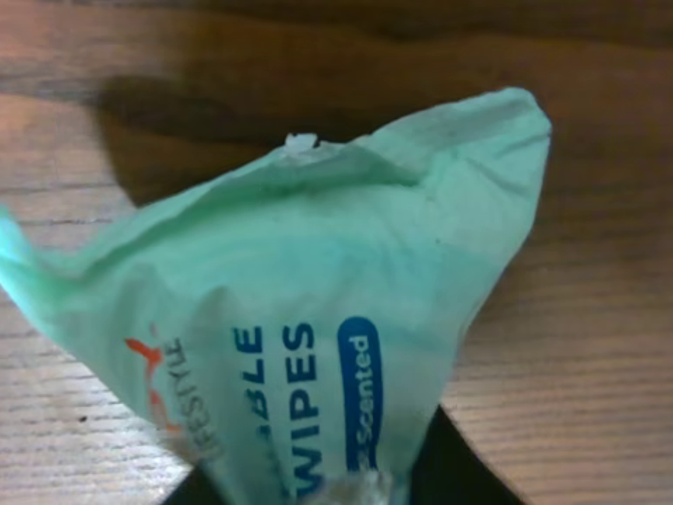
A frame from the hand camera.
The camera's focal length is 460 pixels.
[request] what depth is the spot at (x=670, y=442) at
(in cm) Format: JSON
[reply] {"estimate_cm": 11.4}
[request] what depth is the spot at (x=13, y=256) at
(in cm) Format: JSON
[reply] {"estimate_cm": 8.0}
[request] what depth is the spot at (x=24, y=159) at
(in cm) Format: JSON
[reply] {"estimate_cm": 7.7}
[request] what depth is the spot at (x=515, y=103) at
(in cm) Format: JSON
[reply] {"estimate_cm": 7.9}
[request] what depth is the spot at (x=274, y=178) at
(in cm) Format: JSON
[reply] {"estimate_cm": 7.9}
